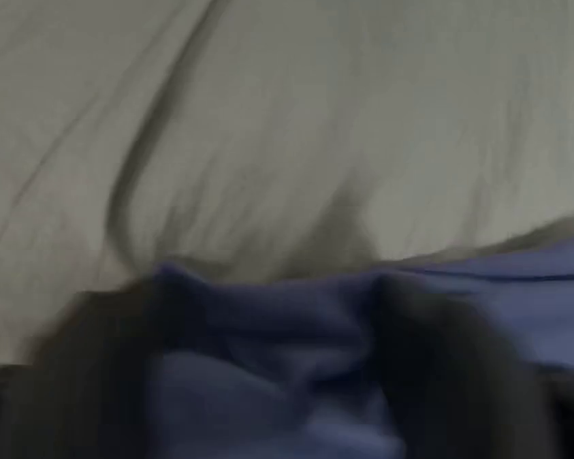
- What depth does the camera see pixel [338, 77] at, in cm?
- I'd say 11.6 cm.
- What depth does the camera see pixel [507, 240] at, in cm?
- I'd say 12.4 cm.
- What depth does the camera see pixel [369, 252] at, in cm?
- I'd say 11.4 cm.
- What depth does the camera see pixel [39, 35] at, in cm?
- I'd say 9.8 cm.
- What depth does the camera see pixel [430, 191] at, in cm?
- I'd say 11.9 cm.
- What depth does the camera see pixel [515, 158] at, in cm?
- I'd say 12.7 cm.
